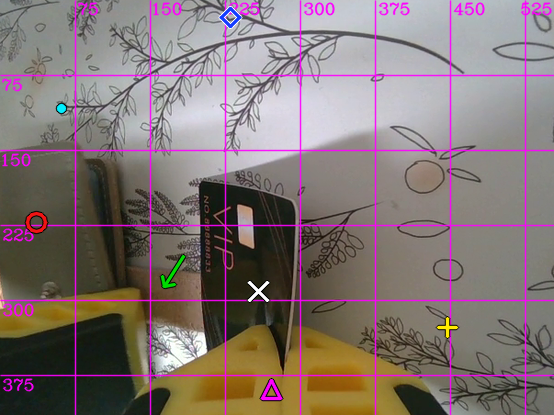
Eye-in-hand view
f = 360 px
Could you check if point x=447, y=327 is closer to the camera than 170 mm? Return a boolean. True
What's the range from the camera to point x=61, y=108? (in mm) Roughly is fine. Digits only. 141
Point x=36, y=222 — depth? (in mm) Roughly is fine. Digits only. 126
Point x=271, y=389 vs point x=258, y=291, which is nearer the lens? point x=271, y=389
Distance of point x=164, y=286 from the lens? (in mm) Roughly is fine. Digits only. 129
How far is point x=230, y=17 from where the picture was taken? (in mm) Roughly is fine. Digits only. 100
